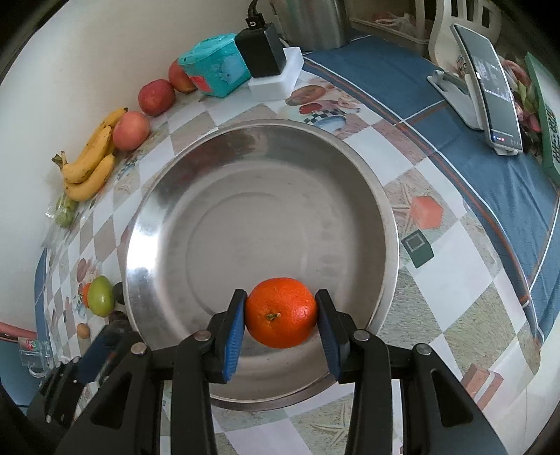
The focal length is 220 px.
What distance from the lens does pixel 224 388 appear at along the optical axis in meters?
0.123

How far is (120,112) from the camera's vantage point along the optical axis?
268 millimetres

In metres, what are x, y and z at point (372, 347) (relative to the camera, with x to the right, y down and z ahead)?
(0.035, 0.040, 0.068)

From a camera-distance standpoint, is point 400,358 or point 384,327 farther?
point 384,327

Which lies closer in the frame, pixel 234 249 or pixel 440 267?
pixel 440 267

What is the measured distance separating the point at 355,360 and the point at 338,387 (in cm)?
8.6

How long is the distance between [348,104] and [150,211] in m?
0.241

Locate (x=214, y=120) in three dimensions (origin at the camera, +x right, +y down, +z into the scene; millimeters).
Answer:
(-86, -159, 244)

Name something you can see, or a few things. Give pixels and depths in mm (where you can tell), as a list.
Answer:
- orange [280,317]: 97 mm
- white block [280,79]: 199 mm
- black adapter [259,53]
- steel bowl [147,217]: 190 mm
- phone [490,88]

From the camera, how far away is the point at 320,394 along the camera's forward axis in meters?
0.126

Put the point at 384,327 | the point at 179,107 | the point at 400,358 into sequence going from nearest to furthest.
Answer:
the point at 400,358 < the point at 384,327 < the point at 179,107

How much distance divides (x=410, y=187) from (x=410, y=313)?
0.101 meters

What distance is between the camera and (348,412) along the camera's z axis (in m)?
0.115

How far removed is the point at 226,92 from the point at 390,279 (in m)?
0.312

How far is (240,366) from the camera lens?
0.469 ft

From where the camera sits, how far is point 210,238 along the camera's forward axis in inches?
7.47

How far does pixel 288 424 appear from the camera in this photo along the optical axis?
0.122 meters

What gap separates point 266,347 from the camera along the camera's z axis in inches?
5.79
